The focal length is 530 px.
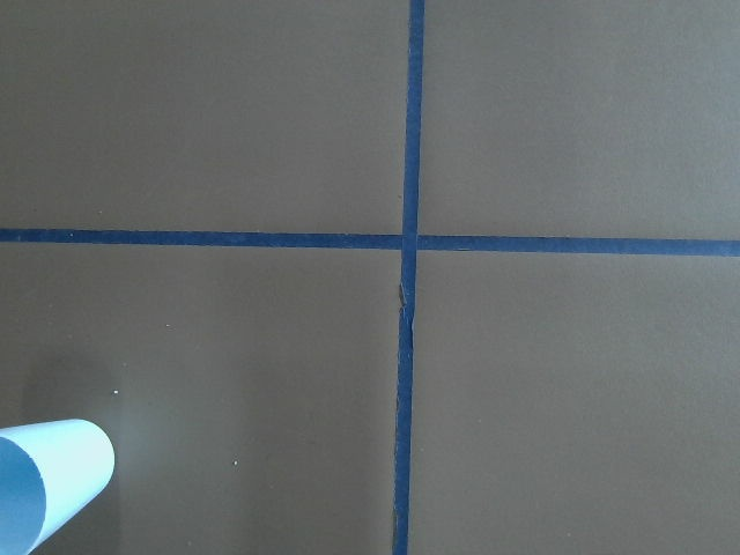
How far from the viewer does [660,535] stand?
1.122 feet

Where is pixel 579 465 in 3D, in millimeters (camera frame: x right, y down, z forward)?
(136, 124, 348)

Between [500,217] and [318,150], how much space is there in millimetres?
133

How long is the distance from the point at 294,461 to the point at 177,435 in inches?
3.36

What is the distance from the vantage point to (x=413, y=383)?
0.36 m

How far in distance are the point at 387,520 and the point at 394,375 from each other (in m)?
0.10

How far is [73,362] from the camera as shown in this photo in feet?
1.27

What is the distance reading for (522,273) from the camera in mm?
355

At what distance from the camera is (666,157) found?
0.35 m

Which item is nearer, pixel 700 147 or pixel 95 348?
pixel 700 147

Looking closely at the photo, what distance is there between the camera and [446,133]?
1.191ft

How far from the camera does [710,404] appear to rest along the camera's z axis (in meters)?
0.34

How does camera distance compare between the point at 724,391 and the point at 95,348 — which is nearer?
the point at 724,391

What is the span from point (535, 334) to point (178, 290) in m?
0.25

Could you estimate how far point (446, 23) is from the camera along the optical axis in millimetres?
365

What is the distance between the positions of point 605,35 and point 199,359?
353 millimetres

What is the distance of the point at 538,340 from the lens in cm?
35.3

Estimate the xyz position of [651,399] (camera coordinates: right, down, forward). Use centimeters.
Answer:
(18.1, 8.0, 34.5)

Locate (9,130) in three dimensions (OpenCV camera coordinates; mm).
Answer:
(-269, -109, 397)

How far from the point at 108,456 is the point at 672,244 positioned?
15.92 inches
